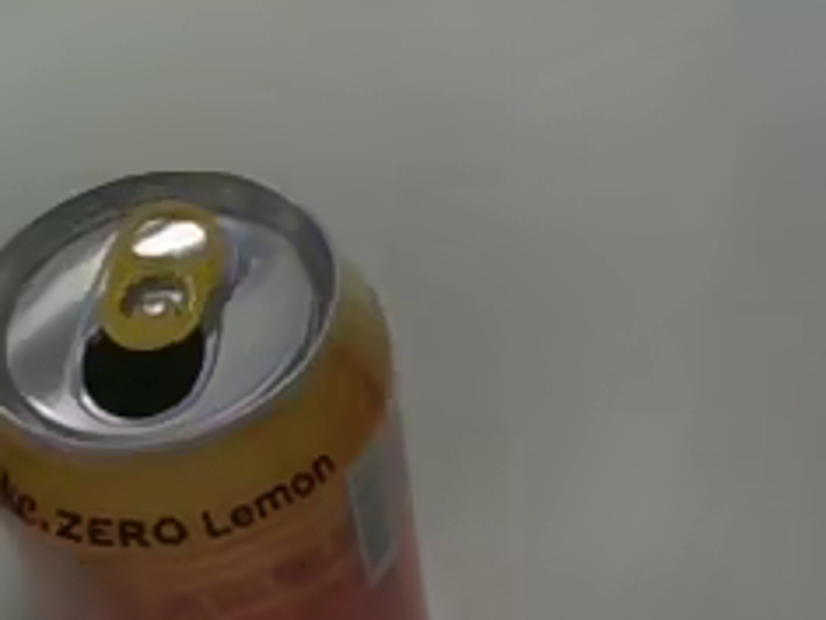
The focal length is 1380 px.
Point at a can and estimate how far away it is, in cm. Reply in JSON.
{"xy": [201, 439], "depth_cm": 18.5}
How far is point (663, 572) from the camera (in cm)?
31.0
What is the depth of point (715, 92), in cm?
41.6
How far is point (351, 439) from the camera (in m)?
0.198
